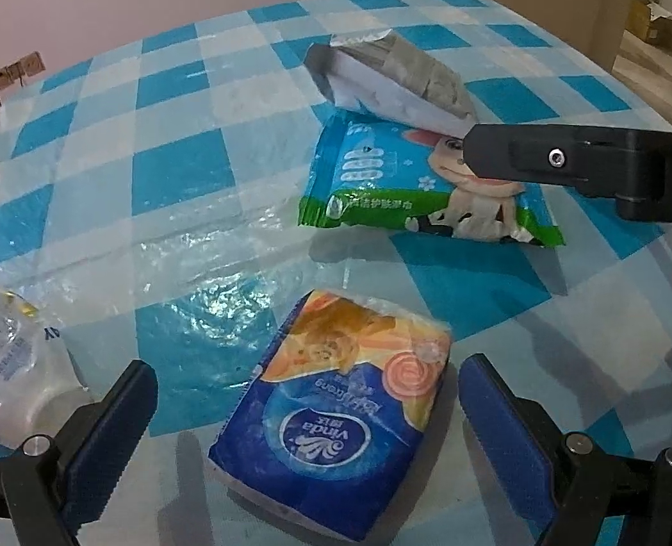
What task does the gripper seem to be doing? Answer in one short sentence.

It seems to be about to grasp a small packet from the table.

Along the viewing direction, how far away is the spot at x=449, y=250 in centimeters?

16.4

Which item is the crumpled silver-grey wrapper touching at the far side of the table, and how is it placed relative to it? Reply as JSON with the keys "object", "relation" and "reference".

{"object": "crumpled silver-grey wrapper", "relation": "next to", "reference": "light blue and green packet with a cartoon animal"}

Which one is farther, camera-wise: the spot at x=294, y=57 or the spot at x=332, y=218?

spot at x=294, y=57

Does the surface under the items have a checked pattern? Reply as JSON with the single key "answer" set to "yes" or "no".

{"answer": "yes"}

Which is at less depth: the spot at x=468, y=120 or the blue-checked cloth at x=198, y=169?

spot at x=468, y=120

Estimate how far from the lens the spot at x=230, y=100 is. I need it in centimeters.

23.2

